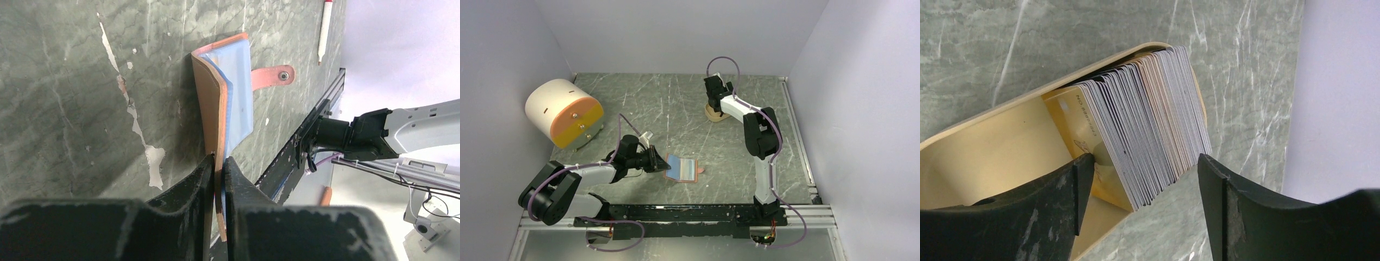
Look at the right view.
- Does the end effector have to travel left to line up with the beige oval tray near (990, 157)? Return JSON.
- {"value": true}
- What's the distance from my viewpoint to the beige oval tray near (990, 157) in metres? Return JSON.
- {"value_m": 0.148}
